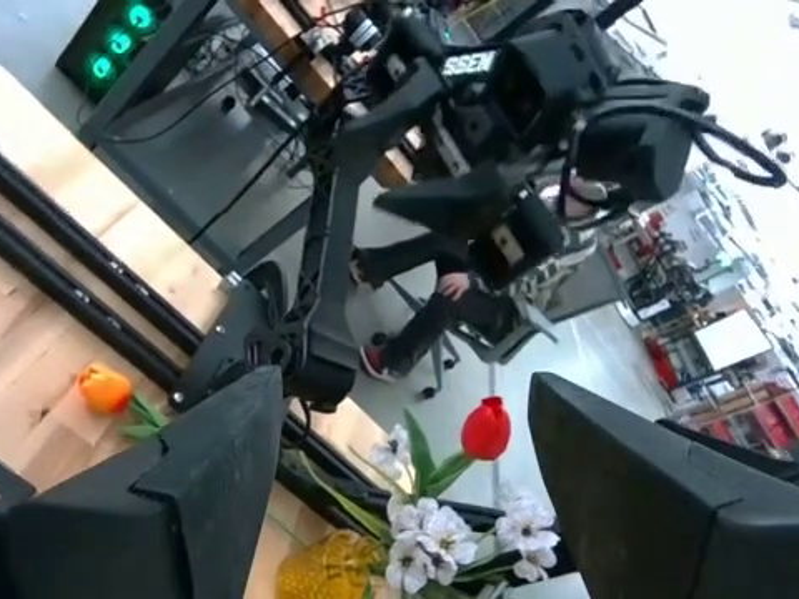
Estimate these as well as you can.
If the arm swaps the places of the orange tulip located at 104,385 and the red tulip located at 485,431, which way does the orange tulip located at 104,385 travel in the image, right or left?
right
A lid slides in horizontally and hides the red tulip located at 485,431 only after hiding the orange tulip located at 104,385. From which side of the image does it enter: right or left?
left
